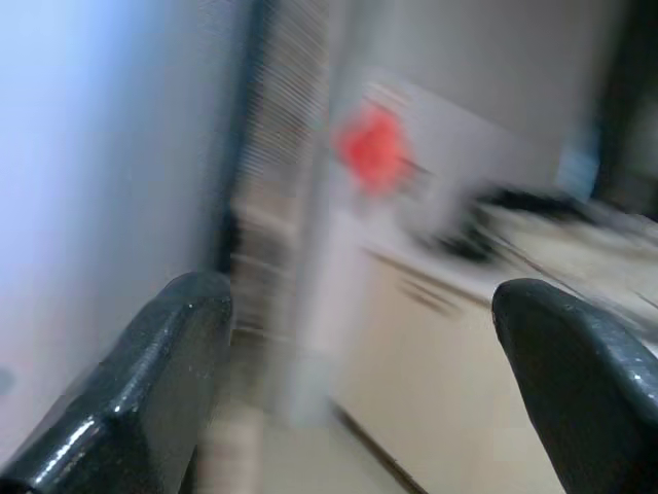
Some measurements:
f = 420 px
<question>What's the camera depth reading for the surface at (167,336)? In mm, please.</question>
<answer>About 69 mm.</answer>
<question>Measure how far the surface at (553,403) and the surface at (204,280) are from each other. In mm, please.</question>
<answer>It's about 73 mm.</answer>
<question>Estimate the camera's range to the surface at (535,350). In mm, please.</question>
<answer>Looks like 85 mm.</answer>
<question>Tell me how far into the scene the surface at (553,403) sits, measured from the camera. In mm, please.</question>
<answer>It's roughly 79 mm from the lens.</answer>
<question>Would you say the surface at (582,348) or the surface at (511,314) is farther from the camera?</question>
<answer>I'd go with the surface at (511,314).</answer>
